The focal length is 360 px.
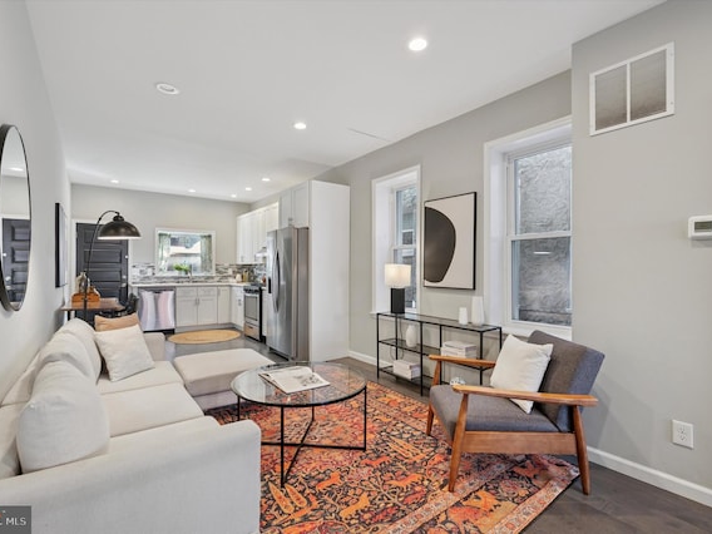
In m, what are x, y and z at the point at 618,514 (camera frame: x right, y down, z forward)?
(1.35, 1.27, 1.88)

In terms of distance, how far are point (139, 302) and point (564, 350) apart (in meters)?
6.67

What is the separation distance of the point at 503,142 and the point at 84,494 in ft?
11.5

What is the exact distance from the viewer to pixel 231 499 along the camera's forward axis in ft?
4.60

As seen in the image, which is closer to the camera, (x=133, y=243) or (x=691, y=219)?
(x=691, y=219)

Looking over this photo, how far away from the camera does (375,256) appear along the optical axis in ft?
15.0

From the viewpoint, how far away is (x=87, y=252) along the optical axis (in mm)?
6393

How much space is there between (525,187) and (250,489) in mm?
3156

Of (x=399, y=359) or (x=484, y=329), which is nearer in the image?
(x=484, y=329)

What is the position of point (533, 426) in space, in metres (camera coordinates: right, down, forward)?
(1.01, 0.91, 2.07)

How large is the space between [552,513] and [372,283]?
303 centimetres

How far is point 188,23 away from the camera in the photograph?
2.17 meters

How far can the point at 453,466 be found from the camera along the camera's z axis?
202 centimetres

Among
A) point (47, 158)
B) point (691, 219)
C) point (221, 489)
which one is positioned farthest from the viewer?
point (47, 158)

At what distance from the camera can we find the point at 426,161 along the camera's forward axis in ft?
12.9

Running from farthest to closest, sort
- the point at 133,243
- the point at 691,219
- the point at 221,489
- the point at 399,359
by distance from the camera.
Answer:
the point at 133,243
the point at 399,359
the point at 691,219
the point at 221,489

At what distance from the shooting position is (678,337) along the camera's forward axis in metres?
2.06

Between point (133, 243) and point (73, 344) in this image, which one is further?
point (133, 243)

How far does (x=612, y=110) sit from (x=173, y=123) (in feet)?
12.6

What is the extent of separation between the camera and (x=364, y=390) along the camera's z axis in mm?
2430

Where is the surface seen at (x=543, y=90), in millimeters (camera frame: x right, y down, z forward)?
(1503, -1417, 2922)

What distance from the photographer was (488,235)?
3.29 meters

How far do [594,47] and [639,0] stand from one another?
0.32 metres
